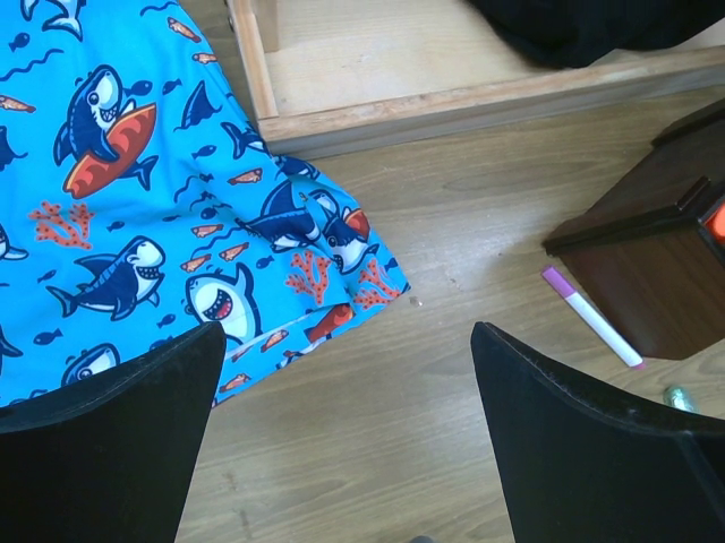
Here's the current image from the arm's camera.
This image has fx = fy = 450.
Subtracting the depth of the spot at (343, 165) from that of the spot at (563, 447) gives -0.289 m.
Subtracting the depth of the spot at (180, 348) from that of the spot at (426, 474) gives 0.234 m.
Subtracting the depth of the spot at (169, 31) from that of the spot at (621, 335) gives 0.102 m.
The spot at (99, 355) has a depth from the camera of 0.314 m.
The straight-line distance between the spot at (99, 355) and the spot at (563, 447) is 0.325 m.
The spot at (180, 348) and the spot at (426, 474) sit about 0.289 m from each other.
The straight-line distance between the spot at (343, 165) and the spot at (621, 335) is 0.292 m.
